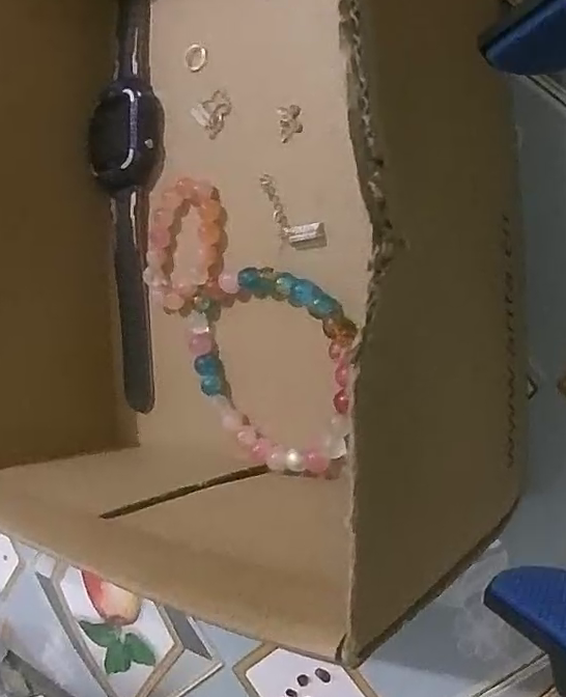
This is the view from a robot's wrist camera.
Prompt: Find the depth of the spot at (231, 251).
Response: 26.7 centimetres

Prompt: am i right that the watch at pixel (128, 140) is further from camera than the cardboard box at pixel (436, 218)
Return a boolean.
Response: True

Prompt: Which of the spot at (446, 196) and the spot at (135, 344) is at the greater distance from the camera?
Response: The spot at (135, 344)

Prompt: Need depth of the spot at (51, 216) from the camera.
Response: 28.9 centimetres

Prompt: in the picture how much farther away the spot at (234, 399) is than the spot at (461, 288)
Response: 13.1 centimetres

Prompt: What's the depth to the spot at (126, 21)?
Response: 30.1 centimetres

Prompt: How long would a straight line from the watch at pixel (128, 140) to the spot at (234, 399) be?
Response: 13.2 centimetres

